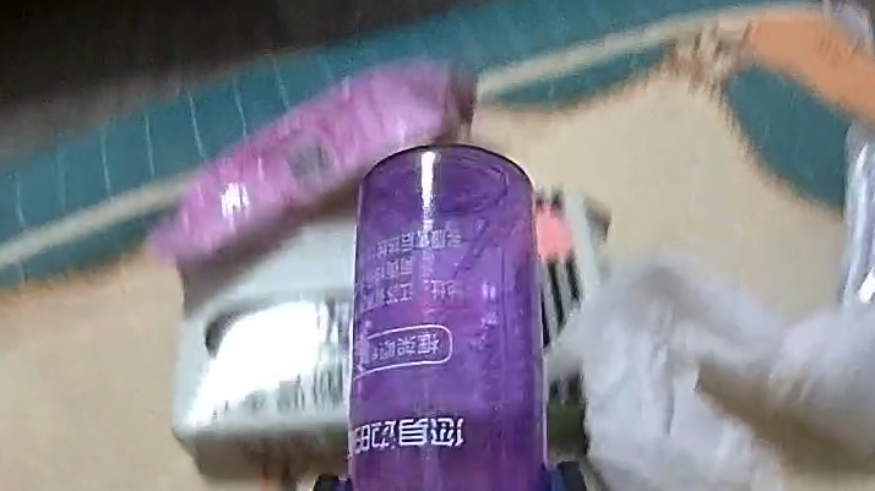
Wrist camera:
Input: To get to the white cloth at (679, 358), must the purple spray bottle move right or left in the picture?
Output: right
Input: If the pink wrapper at (318, 148) had to go to where the purple spray bottle at (447, 391) is, what would the move be in the camera's left/right, up/down and forward/back directions?
Output: right by 4.1 centimetres, down by 6.2 centimetres and back by 12.2 centimetres
Input: Does the purple spray bottle lie farther from the camera than the white cloth at (679, 358), or closer to it?
Output: closer
Input: Toward the white cloth at (679, 358) in the image: is the pink wrapper moved up or down?
Output: down
